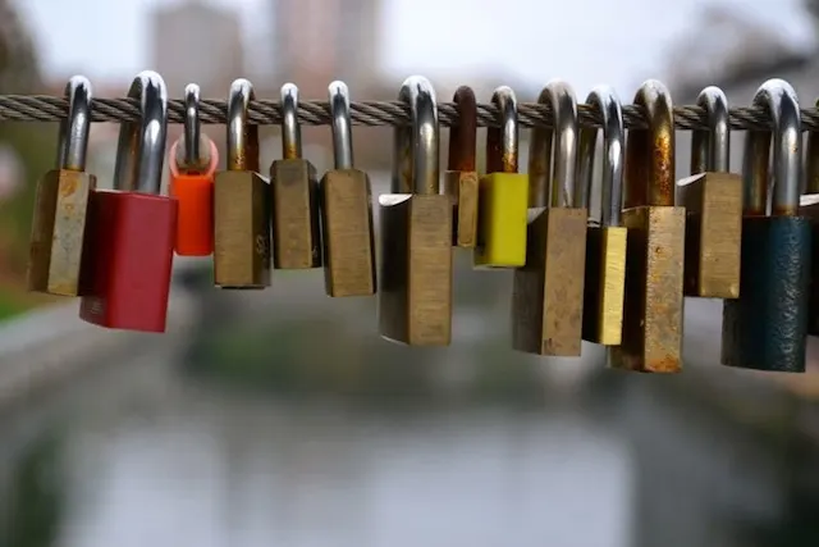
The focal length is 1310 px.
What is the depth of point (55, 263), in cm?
30.9
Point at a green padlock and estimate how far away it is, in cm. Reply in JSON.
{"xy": [771, 246], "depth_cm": 32.8}
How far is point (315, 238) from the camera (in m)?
0.325
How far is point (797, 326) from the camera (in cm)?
32.7
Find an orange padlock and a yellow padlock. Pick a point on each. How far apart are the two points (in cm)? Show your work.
Orange padlock: at (193, 181), depth ~ 32.8 cm
Yellow padlock: at (502, 192), depth ~ 31.9 cm
Offset across the image ~ 7.6 cm
Depth offset = 32.8 - 31.9 = 0.9 cm
Distance = sqrt(offset across the image**2 + depth offset**2) = sqrt(7.6**2 + 0.9**2) = 7.7 cm
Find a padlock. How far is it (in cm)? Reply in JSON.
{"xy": [653, 244], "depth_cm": 32.1}
